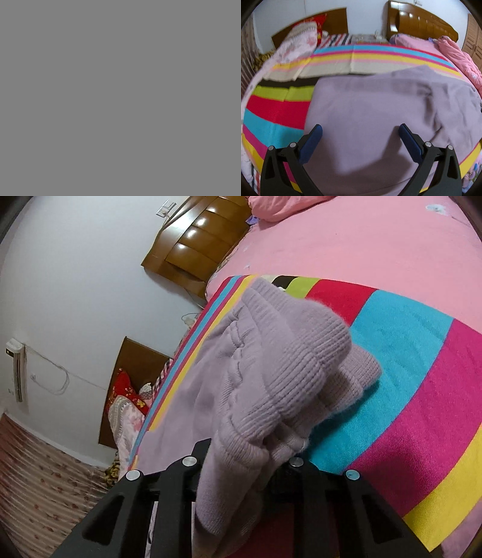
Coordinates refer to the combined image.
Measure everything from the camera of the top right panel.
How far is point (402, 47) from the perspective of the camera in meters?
0.367

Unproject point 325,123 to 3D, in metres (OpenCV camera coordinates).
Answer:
(-0.043, 0.029, 0.105)

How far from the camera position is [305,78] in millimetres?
220

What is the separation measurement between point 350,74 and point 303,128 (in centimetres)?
16.0

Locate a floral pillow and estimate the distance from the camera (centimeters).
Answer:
(301, 39), 70.2 centimeters

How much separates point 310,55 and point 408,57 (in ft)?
1.298

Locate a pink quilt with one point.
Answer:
(459, 60)

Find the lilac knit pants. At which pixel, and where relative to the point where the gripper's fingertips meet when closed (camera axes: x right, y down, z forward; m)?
(376, 108), offset (0.022, -0.021, -0.001)

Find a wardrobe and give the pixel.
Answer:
(475, 43)

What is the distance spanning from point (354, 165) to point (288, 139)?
0.121m

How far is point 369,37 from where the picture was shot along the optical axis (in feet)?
3.548

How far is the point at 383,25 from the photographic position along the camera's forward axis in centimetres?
106.2

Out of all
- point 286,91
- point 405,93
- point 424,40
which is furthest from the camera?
point 424,40

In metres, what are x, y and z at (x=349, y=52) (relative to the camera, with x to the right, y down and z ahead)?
(-0.044, -0.168, 0.307)

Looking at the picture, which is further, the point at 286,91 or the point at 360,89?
the point at 286,91

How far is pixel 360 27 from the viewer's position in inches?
43.02

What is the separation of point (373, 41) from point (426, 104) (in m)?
1.115

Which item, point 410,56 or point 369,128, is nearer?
point 369,128

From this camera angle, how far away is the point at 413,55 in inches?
12.48

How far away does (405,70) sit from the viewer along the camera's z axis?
0.196 metres

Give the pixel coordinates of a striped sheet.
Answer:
(275,112)

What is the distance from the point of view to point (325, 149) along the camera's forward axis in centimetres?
8.9
